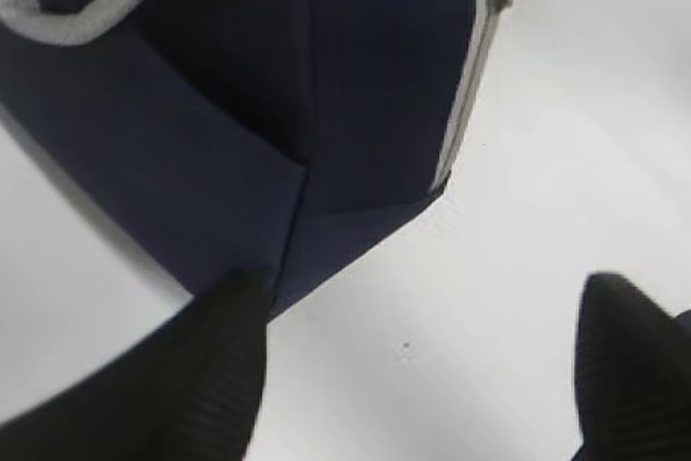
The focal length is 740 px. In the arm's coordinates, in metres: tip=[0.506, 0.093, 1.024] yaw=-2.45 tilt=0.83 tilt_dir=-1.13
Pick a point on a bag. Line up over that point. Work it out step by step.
Bag: pixel (252, 78)
Where the gripper would land: (269, 434)
Offset right in the picture ≈ -0.031 m
Offset up in the picture ≈ 0.094 m
Picture right, in the arm's axes = (cos(yaw), sin(yaw)) = (cos(-2.45), sin(-2.45)) = (-0.770, -0.638)
Picture up, in the arm's axes = (-sin(yaw), cos(yaw)) = (0.638, -0.770)
Move = offset right × picture right + offset up × picture up = -0.031 × (-0.770, -0.638) + 0.094 × (0.638, -0.770) = (0.084, -0.053) m
Goal = tip + move = (0.506, 0.093) + (0.084, -0.053) = (0.590, 0.040) m
Distance to move = √(0.084² + (-0.053)²) = 0.099 m
Already lined up (within 0.02 m)? 0.099 ≥ 0.02, so no
